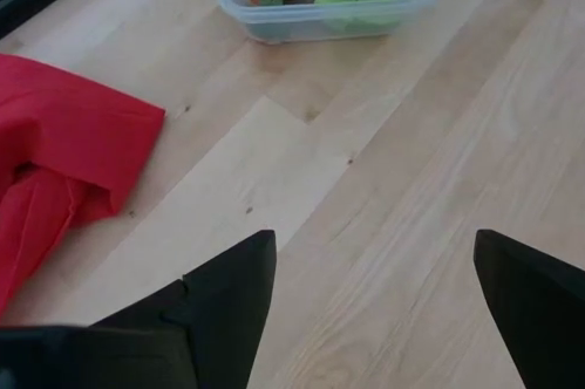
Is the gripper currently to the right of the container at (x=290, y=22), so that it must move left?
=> Yep.
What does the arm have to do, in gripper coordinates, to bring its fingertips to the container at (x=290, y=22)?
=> 5.5 centimeters left, 7.4 centimeters up, 23.9 centimeters forward.
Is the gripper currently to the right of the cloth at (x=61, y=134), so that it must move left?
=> Yep.
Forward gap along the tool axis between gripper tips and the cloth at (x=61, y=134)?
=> ~14.0 centimeters.
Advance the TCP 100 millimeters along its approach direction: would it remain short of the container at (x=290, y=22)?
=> Yep.
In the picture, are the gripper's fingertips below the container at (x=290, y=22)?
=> Yep.
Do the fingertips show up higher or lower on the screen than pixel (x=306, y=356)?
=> Higher.
